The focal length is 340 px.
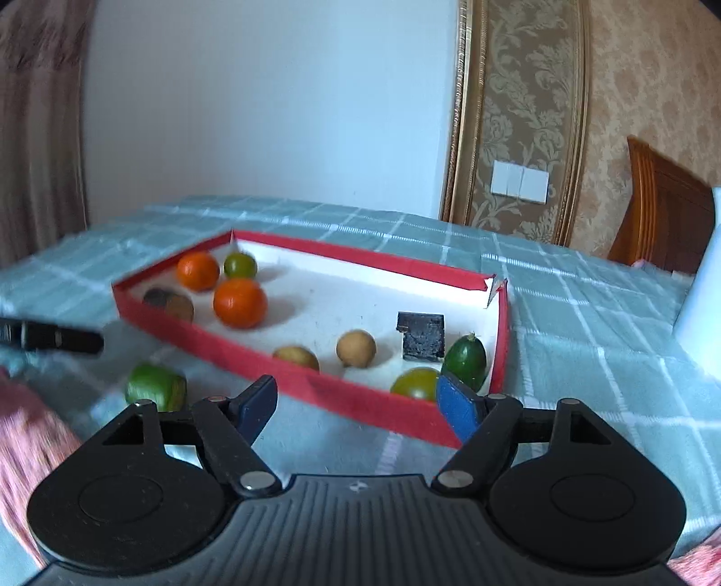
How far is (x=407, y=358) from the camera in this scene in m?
0.24

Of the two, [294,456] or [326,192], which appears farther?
[326,192]

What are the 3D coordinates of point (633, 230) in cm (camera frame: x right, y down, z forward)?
(86.5, -21.9, 77.2)

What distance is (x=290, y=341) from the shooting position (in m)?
0.26

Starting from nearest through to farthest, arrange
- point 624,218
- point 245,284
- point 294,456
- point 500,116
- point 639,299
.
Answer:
point 294,456 < point 245,284 < point 639,299 < point 500,116 < point 624,218

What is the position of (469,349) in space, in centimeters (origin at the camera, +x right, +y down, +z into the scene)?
(7.1, 3.1, 20.3)

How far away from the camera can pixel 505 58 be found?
2.141ft

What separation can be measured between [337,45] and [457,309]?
841 mm

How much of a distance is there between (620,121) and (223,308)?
1.22 m

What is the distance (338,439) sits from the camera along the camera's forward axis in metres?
0.18

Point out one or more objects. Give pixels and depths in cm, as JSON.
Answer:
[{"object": "small green citrus", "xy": [240, 265], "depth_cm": 32.1}, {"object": "white wall switch", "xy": [517, 177], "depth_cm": 79.8}, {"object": "green oval fruit", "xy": [465, 363], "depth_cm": 20.2}, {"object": "dark cut cylinder", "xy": [168, 303], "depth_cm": 23.1}, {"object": "shallow red box", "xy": [253, 356], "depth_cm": 19.3}]

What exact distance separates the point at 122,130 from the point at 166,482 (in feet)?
4.09

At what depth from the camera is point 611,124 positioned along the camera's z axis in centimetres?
73.6

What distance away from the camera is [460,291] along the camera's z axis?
1.069 feet

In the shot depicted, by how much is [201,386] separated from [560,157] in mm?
993

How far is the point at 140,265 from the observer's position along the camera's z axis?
372 mm

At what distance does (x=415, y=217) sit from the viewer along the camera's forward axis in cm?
64.6

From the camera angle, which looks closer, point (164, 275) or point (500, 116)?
point (164, 275)
